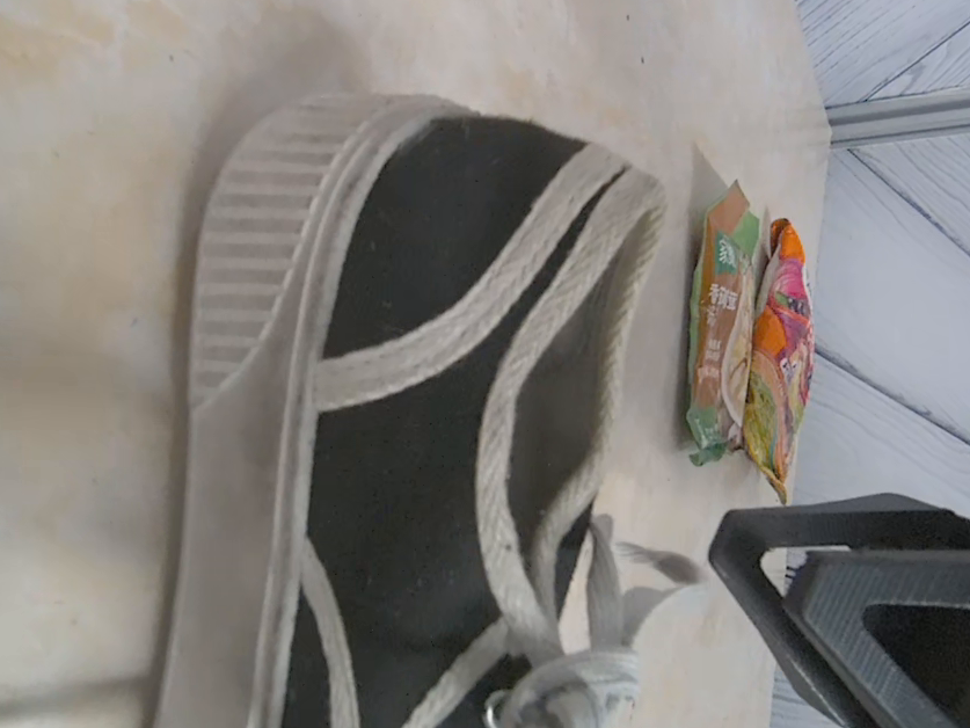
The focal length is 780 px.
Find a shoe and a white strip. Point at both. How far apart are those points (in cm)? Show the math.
Shoe: at (429, 247), depth ≈ 12.5 cm
White strip: at (359, 378), depth ≈ 12.1 cm
Difference in the image plane ≈ 2.3 cm
Depth difference = 12.5 - 12.1 = 0.4 cm
Straight-line distance = √(difference in the image plane² + depth difference²) = √(2.3² + 0.4²) = 2.3 cm
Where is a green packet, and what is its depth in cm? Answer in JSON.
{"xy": [730, 233], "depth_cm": 45.1}
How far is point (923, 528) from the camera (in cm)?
20.5
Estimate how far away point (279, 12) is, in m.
0.178
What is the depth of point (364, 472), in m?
0.123
